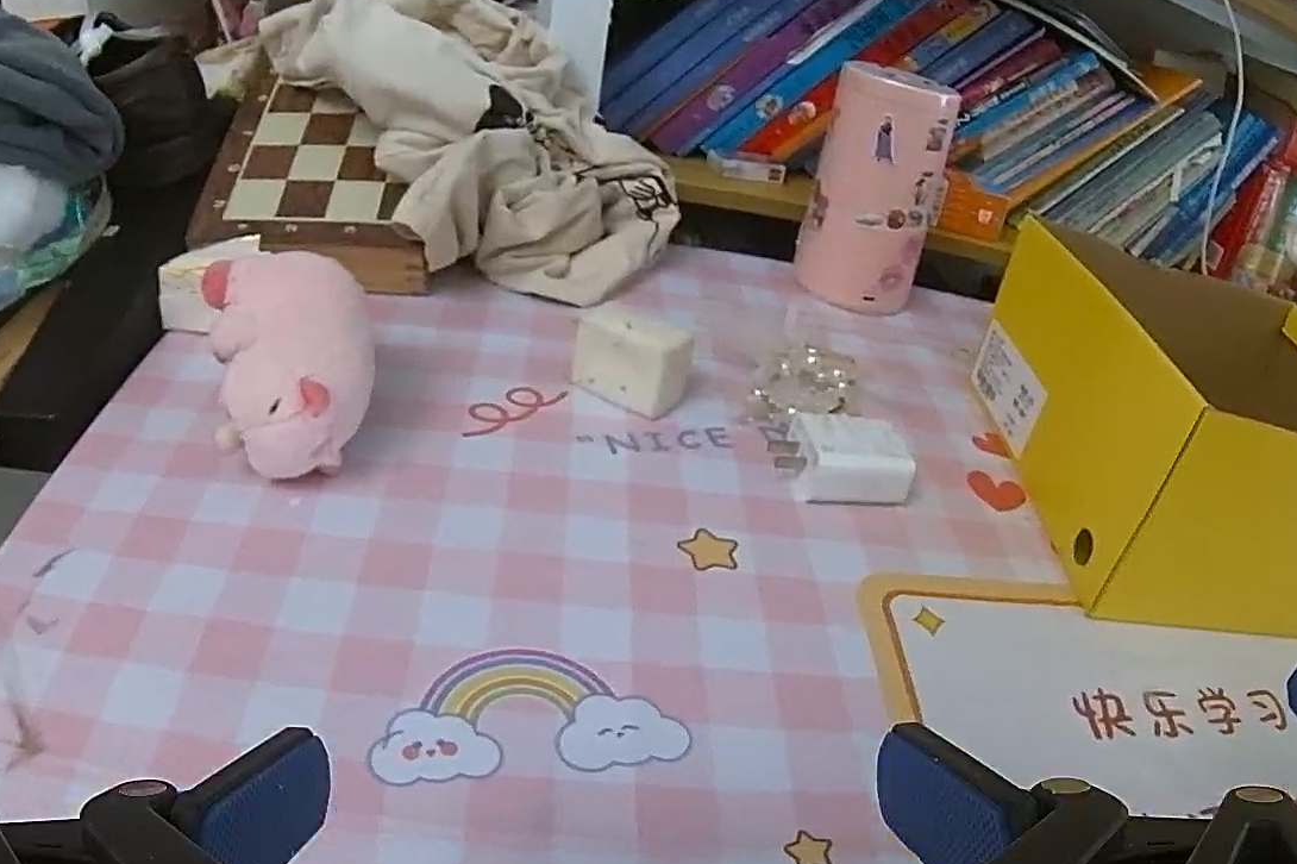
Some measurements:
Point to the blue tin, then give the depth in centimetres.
not in frame
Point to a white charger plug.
(x=848, y=462)
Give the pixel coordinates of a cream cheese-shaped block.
(x=634, y=361)
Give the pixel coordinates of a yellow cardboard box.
(x=1235, y=462)
